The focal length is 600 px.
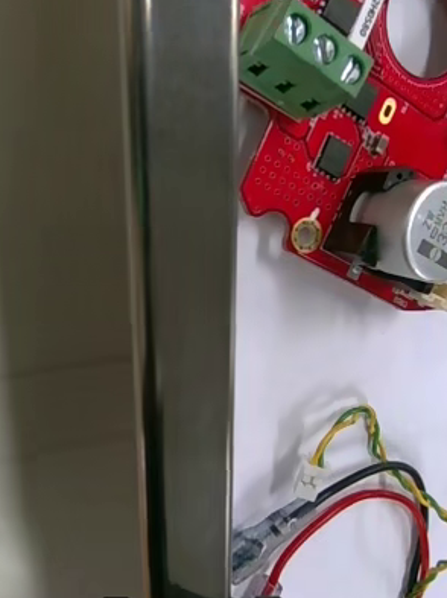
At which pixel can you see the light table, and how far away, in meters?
(313, 362), 0.132 meters

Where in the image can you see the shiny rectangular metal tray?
[184, 142]

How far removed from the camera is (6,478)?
0.325 ft

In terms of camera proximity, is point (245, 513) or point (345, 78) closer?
point (345, 78)

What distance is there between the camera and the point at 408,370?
151 mm

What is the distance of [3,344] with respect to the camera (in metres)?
0.093

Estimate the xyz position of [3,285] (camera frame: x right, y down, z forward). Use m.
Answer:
(-0.034, -0.002, 0.090)

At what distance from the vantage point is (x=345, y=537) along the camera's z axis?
15.7 centimetres

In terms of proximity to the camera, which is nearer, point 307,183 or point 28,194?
point 28,194

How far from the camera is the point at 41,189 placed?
90 millimetres

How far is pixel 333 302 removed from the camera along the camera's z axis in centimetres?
13.1

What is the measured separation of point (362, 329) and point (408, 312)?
15mm

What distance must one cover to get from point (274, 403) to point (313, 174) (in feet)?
0.158

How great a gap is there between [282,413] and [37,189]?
2.80 inches

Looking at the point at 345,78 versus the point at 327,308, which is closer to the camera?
the point at 345,78

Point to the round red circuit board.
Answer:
(342, 127)

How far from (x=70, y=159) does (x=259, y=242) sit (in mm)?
41

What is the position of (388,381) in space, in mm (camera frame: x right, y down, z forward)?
(40, 20, 148)

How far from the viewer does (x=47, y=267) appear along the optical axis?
0.307 feet

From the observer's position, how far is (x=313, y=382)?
0.134m
